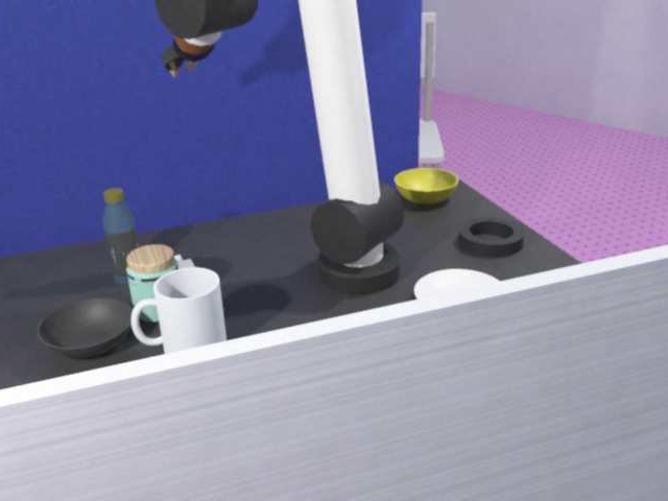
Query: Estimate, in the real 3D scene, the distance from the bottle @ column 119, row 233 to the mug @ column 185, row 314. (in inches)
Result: 11.1 in
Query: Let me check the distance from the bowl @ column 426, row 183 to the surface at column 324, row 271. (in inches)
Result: 17.5 in
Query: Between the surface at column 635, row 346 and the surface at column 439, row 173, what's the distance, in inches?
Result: 32.1 in
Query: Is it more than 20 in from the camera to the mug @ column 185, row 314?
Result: yes
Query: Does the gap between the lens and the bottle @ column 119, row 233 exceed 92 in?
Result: no
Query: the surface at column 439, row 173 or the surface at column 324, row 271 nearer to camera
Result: the surface at column 324, row 271
